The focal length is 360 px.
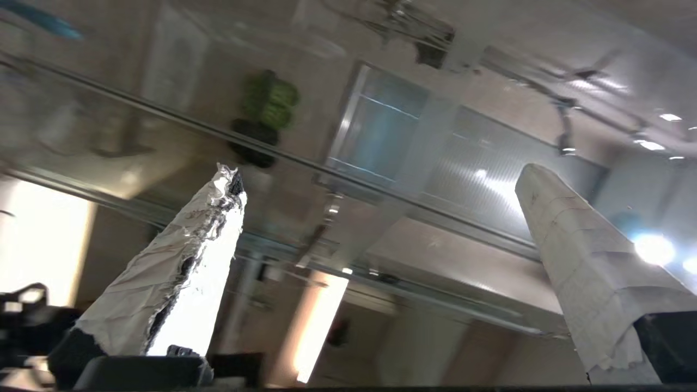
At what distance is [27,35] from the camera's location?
64.8 cm
